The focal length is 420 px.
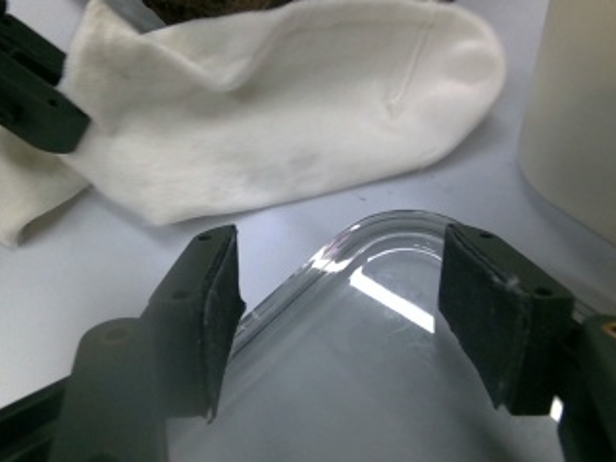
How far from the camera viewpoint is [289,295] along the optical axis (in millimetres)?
135

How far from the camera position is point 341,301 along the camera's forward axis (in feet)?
0.427

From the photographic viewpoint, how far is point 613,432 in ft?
0.173

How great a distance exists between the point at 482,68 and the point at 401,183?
2.00 inches

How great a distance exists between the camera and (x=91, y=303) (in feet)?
0.490

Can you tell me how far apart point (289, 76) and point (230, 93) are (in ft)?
0.074

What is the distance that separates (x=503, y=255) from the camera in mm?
79

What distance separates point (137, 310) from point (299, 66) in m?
0.103

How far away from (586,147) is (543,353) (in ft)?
0.203

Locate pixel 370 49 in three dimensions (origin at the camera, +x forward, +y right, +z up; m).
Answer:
(0.151, 0.023, 0.066)

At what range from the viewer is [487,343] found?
0.255 ft

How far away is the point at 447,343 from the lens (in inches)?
4.64

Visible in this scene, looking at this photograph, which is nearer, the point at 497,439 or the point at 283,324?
the point at 497,439

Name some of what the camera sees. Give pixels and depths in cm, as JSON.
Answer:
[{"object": "sock", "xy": [299, 106], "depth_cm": 15.7}]

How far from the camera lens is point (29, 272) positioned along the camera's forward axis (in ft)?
0.534

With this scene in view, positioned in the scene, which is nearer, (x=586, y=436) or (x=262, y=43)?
(x=586, y=436)

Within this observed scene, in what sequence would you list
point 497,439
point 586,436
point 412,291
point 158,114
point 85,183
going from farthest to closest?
point 85,183 > point 158,114 > point 412,291 > point 497,439 > point 586,436

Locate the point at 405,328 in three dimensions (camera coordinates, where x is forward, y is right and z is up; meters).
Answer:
(0.122, 0.028, -0.028)
